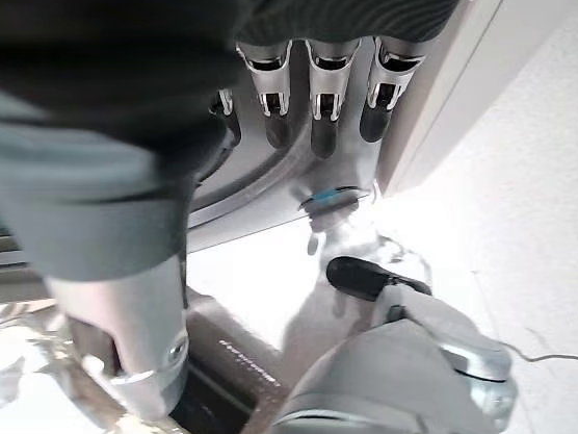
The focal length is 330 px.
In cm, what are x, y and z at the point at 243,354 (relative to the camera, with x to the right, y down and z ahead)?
(-8.7, 26.3, 62.0)

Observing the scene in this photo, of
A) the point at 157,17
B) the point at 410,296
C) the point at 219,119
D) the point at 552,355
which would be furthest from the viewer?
the point at 552,355

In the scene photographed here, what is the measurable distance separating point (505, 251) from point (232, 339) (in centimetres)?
51.5

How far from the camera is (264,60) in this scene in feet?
0.419

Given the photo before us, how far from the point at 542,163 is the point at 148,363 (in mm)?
691

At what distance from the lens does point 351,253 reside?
0.615 meters

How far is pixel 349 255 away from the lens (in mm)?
616

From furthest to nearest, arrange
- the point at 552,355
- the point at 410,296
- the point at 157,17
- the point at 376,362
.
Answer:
the point at 552,355
the point at 410,296
the point at 376,362
the point at 157,17

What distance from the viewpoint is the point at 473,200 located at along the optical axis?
585 mm

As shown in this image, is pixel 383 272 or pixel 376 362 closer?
pixel 376 362

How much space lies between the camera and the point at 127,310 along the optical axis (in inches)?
2.73

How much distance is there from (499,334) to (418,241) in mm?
197

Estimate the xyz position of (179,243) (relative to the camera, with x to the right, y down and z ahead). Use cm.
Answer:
(-2.4, 0.6, 7.1)

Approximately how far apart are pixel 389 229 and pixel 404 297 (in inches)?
10.44

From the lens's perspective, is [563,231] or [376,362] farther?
[563,231]

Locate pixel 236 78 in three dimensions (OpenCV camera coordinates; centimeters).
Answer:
(-1.0, -2.7, 6.4)

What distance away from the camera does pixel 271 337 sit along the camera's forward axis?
0.617m

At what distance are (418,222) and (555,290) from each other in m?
0.239

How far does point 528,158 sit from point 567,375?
1.179 ft

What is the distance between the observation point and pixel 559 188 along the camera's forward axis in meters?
0.564

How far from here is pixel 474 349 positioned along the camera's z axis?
0.827 feet

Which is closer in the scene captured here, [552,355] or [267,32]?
[267,32]

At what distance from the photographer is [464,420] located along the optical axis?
0.122m
